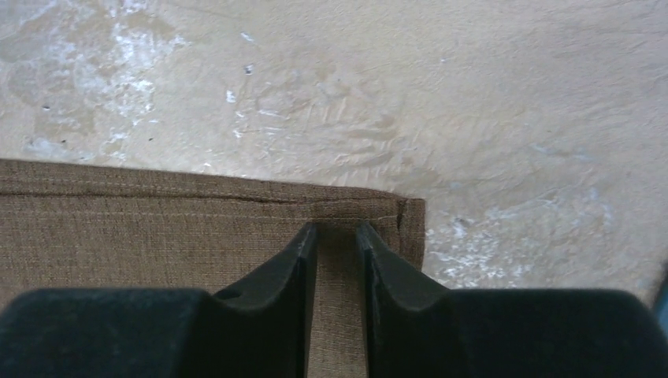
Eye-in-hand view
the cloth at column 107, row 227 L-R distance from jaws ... 108mm left
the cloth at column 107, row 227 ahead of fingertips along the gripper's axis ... 6mm
